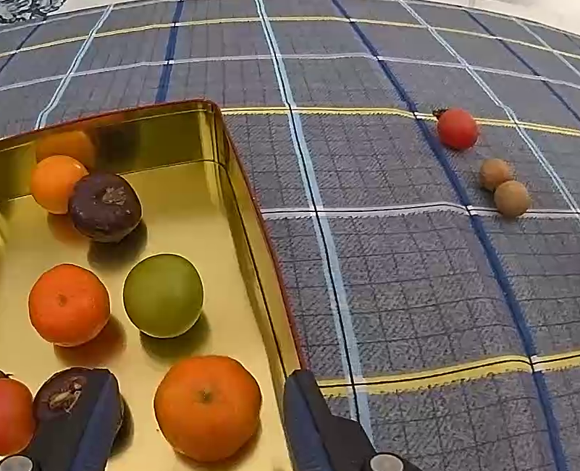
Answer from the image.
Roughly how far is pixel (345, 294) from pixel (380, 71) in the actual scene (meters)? Approximately 0.261 m.
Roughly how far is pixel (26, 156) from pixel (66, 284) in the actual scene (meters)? Approximately 0.116 m.
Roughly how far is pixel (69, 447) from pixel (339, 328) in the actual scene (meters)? Approximately 0.156 m.
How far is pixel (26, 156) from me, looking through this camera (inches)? 9.5 in or so.
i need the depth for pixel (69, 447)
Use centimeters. Depth: 7.2 cm.
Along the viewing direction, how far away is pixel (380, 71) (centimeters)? Approximately 40.1 cm.
